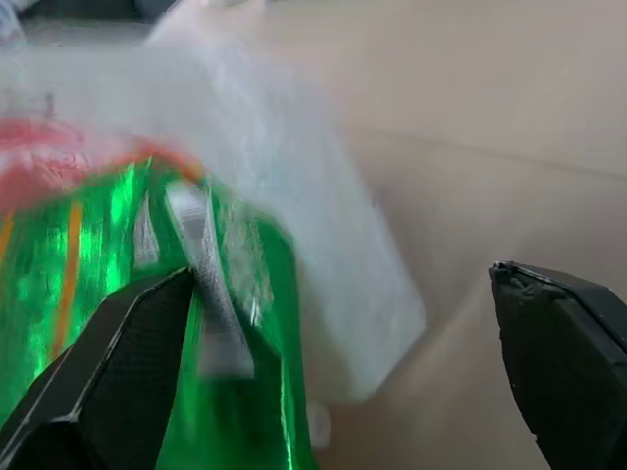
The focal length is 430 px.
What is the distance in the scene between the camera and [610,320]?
67 mm

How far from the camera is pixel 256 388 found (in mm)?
87

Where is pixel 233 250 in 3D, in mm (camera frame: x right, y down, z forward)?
(-18, 3, 97)

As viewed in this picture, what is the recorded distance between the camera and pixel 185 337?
0.094m

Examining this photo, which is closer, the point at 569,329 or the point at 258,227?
the point at 569,329

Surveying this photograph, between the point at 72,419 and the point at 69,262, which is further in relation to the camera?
the point at 69,262

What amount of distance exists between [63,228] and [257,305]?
0.058m

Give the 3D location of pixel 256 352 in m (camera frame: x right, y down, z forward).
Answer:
(-0.012, 0.025, 0.089)

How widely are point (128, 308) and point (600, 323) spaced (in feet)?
0.248

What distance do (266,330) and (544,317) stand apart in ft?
0.174

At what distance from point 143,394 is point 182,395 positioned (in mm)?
24

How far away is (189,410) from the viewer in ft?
0.302

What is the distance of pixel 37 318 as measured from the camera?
4.03 inches

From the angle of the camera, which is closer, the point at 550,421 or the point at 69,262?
the point at 550,421

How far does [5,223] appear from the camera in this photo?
0.384 feet

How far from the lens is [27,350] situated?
0.102m

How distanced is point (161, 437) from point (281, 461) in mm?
24

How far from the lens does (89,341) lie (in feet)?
0.210

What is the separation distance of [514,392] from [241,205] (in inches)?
2.84

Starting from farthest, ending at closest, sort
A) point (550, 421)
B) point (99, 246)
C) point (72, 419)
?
point (99, 246), point (550, 421), point (72, 419)

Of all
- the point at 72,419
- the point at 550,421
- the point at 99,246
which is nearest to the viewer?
the point at 72,419

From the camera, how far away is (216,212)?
3.92 inches

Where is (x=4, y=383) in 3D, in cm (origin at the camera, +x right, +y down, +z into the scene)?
(-7.6, 3.6, 10.2)
